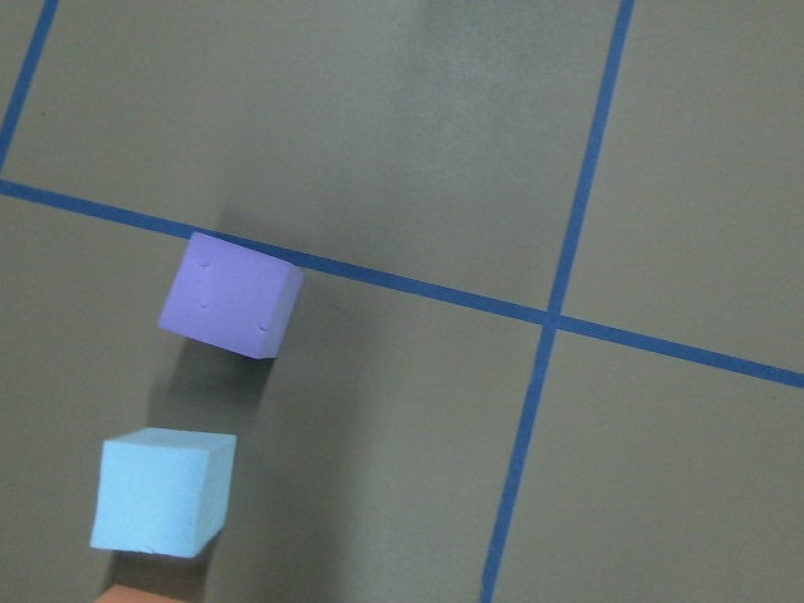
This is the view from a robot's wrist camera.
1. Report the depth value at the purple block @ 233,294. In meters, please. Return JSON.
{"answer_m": 0.342}
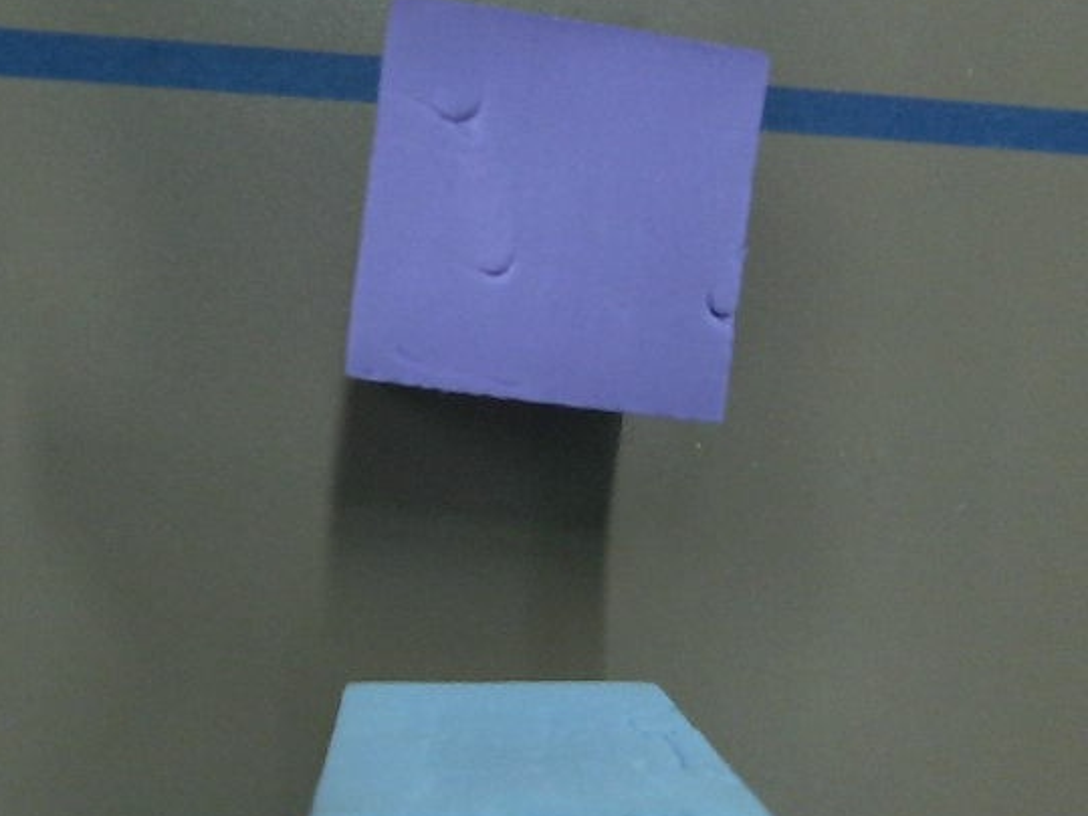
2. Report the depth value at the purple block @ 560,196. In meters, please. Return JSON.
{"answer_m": 0.147}
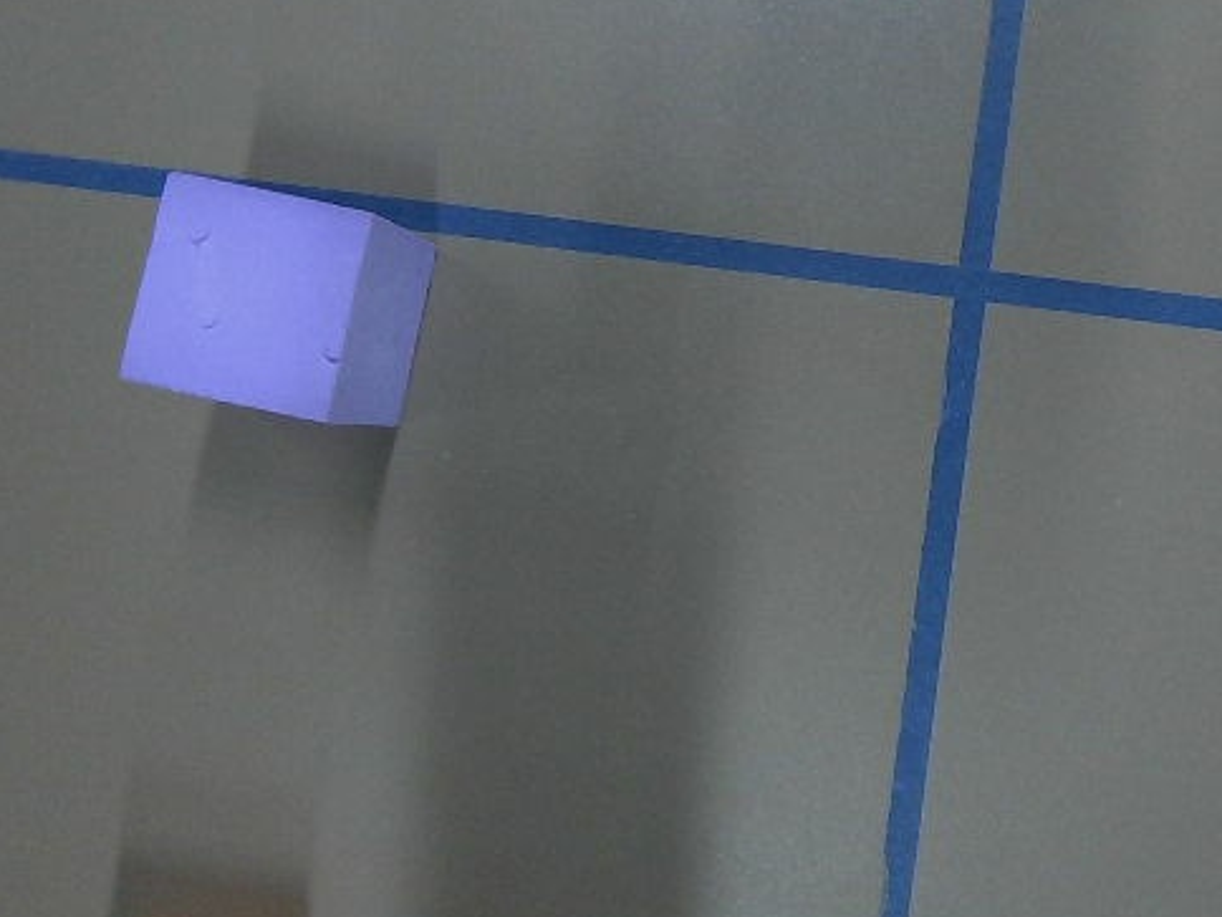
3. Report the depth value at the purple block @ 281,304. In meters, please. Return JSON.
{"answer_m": 0.325}
